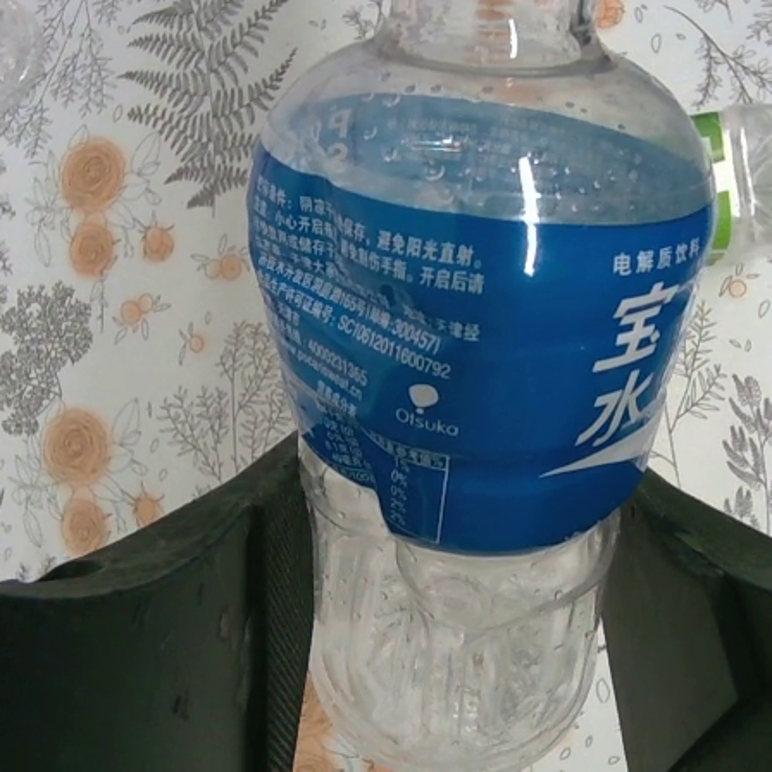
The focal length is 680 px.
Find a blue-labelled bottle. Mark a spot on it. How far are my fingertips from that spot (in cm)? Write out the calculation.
Where the fingertips would meet: at (455, 445), depth ≈ 14.9 cm
Blue-labelled bottle: at (485, 207), depth ≈ 6.8 cm
Ahead = object depth − fingertip depth = 6.8 − 14.9 = -8.1 cm
Right of the fingertips ≈ 0.2 cm
Down from the fingertips ≈ -3.4 cm
Distance = √(ahead² + right² + down²) = √((-8.1)² + 0.2² + (-3.4)²) = 8.8 cm
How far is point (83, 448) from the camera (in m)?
0.355
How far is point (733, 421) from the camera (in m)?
0.298
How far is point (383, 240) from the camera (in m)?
0.070
